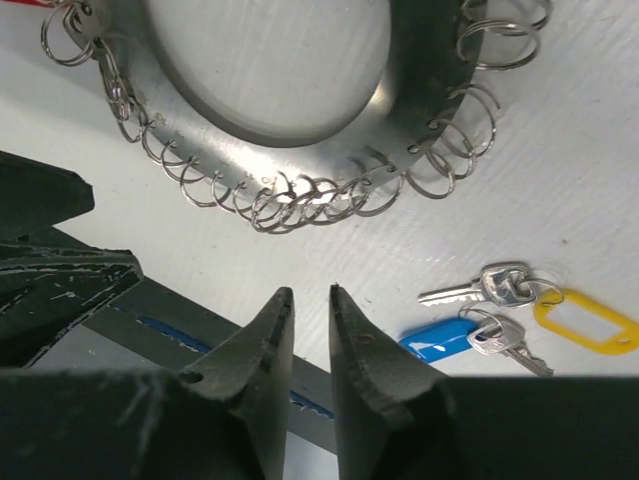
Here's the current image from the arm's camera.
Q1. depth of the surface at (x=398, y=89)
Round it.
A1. 14 cm

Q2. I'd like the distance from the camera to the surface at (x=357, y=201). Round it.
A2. 18 cm

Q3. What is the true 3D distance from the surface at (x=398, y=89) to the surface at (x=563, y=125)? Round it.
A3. 5 cm

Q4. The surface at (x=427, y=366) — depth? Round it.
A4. 8 cm

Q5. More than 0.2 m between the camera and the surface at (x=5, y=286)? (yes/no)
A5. no

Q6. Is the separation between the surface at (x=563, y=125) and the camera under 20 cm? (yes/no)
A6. yes

